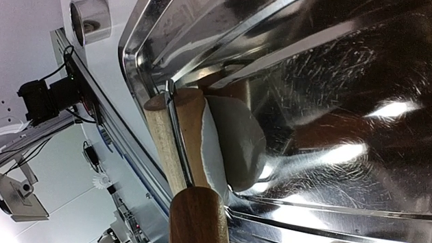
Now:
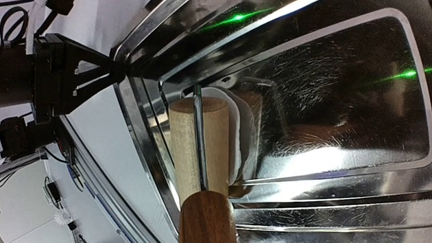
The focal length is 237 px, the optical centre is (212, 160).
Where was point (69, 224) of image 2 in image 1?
[109, 188]
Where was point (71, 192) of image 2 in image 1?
[108, 155]
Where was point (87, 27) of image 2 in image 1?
out of view
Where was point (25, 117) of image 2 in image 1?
[46, 80]
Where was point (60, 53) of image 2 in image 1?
moved
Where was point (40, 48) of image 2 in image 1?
moved
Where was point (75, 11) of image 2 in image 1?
out of view
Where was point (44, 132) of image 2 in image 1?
[68, 93]
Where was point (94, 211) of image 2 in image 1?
[127, 173]
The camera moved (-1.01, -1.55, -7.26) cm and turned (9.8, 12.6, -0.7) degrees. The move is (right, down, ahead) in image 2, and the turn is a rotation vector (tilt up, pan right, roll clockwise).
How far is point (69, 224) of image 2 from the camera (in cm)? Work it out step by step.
In image 1: (109, 188)
Lens distortion: too large to triangulate
Depth by eye ≈ 72.8 cm
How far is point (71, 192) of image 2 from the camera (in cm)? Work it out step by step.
In image 1: (108, 155)
Lens distortion: too large to triangulate
Depth by eye ≈ 58.2 cm
